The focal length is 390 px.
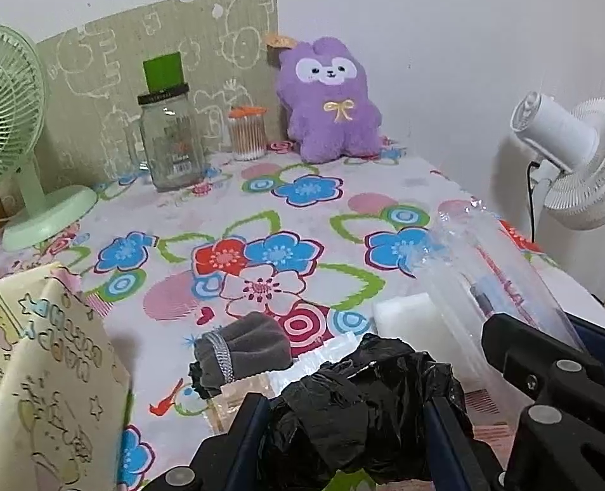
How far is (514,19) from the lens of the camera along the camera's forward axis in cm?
61.8

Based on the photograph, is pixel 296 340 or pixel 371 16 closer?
pixel 296 340

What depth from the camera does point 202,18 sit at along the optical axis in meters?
0.54

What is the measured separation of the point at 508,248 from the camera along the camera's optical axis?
136mm

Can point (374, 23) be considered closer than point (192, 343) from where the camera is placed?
No

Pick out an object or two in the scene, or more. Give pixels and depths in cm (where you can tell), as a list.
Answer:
- grey sock (244, 348): 20.3 cm
- cotton-swab pot (248, 133): 57.6 cm
- purple plush (326, 101): 52.9 cm
- beige packet (238, 399)
- crumpled black plastic bag (364, 418): 9.6 cm
- glass jar (168, 139)

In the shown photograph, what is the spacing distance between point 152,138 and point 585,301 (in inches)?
20.62

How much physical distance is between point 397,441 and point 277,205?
35.7cm

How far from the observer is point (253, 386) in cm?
18.3

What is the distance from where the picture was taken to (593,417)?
59 mm

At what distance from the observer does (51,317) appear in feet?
0.51

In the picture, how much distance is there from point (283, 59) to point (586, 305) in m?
0.53

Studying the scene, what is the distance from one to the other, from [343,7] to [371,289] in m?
0.53

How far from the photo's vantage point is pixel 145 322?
28.7 cm

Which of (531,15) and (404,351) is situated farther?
(531,15)

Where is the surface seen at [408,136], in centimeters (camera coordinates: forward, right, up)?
(71.8, 20.0, 21.6)

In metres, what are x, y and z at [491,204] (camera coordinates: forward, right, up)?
(0.834, 0.436, 0.107)

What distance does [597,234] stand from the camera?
96.1 centimetres
